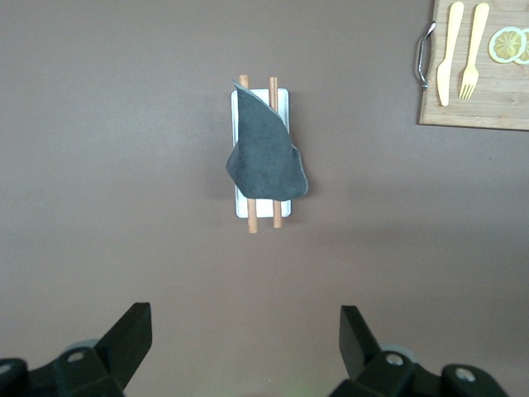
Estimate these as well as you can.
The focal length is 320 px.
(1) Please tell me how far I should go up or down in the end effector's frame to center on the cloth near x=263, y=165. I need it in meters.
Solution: 0.090 up
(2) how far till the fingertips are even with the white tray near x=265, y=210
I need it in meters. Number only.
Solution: 0.448
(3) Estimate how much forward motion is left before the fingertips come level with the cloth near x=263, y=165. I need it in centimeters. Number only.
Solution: 34.0
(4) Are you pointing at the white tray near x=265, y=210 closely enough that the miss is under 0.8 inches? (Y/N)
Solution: Y
